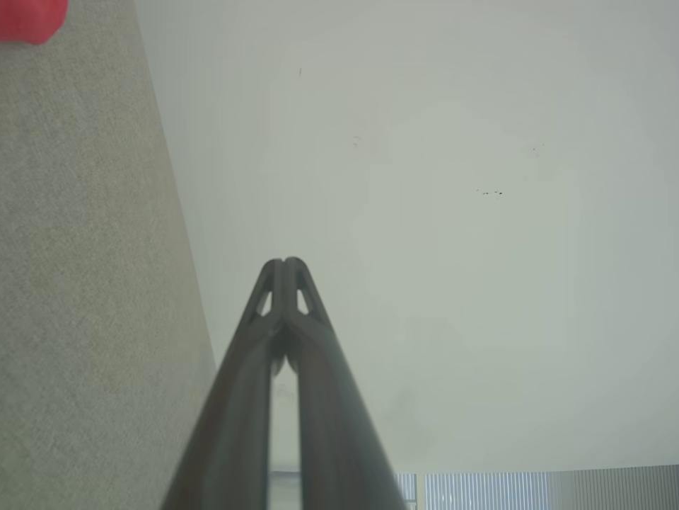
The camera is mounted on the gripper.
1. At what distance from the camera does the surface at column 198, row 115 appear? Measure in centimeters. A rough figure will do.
51
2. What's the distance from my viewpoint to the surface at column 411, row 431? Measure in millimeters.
1030
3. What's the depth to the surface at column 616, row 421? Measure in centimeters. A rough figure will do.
101
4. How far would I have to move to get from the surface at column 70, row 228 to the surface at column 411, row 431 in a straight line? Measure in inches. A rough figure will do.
42
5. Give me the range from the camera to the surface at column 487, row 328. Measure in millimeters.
872
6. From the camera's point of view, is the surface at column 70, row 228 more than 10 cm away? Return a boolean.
True
